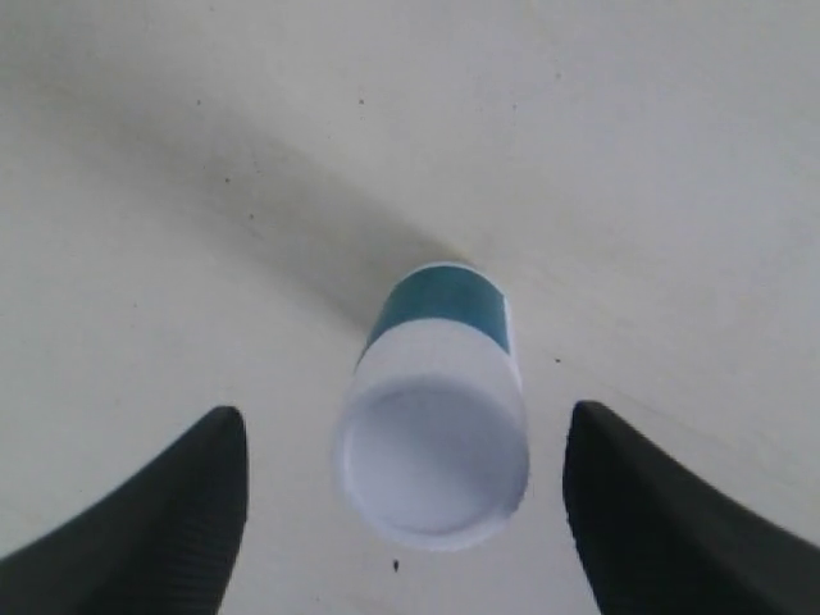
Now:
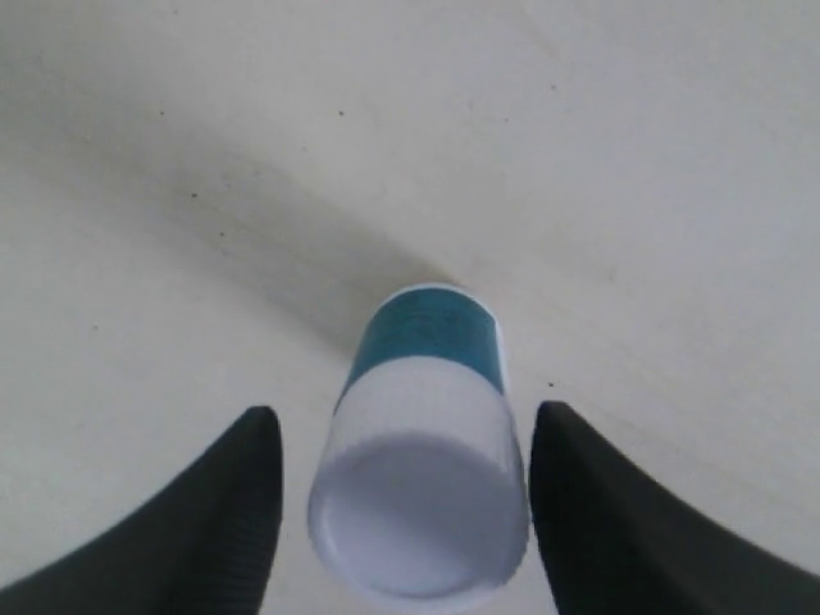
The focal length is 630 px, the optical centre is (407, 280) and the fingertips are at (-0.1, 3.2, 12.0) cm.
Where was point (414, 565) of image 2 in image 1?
[427, 500]
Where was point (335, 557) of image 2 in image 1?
[355, 490]
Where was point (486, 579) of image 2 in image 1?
[492, 514]
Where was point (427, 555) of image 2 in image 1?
[439, 490]
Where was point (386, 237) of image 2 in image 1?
[402, 218]
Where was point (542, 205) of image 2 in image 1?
[548, 190]
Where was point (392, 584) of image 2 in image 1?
[407, 518]
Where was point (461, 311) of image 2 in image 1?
[472, 285]
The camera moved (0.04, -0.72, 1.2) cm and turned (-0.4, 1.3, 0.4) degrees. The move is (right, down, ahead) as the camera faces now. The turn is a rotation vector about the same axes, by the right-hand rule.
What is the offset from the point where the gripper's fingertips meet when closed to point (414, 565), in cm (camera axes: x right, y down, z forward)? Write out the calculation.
Same point in image 1: (427, 500)
Lens distortion: small
Without the rotation = (427, 500) rotated by (0.4, -1.3, -0.4) degrees = (414, 495)
Disparity in y = 495 - 565 = -70 px
Pixels from centre = 495 - 280 = 215 px
Depth = (focal length · move down - pixels from centre · move ahead) / disparity = (630 · (-0.72) - 215 · 1.2) / (-70) = (-453.6 - 258) / (-70) = -711.6 / (-70) = 10.2 cm
Right of the camera = (x - centre x) · depth / focal length = (414 - 407) · 10.2 / 630 = 0.1 cm
Down from the camera = (y - centre y) · depth / focal length = (565 - 280) · 10.2 / 630 = 4.6 cm
From the fingertips = (right, down, depth) - fingertips = (0.1, 4.6, 10.2) - (-0.1, 3.2, 12.0) = (0.2, 1.4, -1.8) cm
Is that point where the fingertips would close? yes
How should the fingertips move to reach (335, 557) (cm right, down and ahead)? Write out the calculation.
Same point in image 1: (355, 490)
Lens distortion: small
Without the rotation = (355, 490) rotated by (0.4, -1.3, -0.4) degrees = (342, 486)
Disparity in y = 486 - 557 = -71 px
Pixels from centre = 486 - 280 = 206 px
Depth = (focal length · move down - pixels from centre · move ahead) / disparity = (630 · (-0.72) - 206 · 1.2) / (-71) = (-453.6 - 247.2) / (-71) = -700.8 / (-71) = 9.9 cm
Right of the camera = (x - centre x) · depth / focal length = (335 - 407) · 9.9 / 630 = -1.1 cm
Down from the camera = (y - centre y) · depth / focal length = (557 - 280) · 9.9 / 630 = 4.4 cm
From the fingertips = (right, down, depth) - fingertips = (-1.1, 4.4, 9.9) - (-0.1, 3.2, 12.0) = (-1.0, 1.2, -2.1) cm
Is that point where the fingertips would close? yes
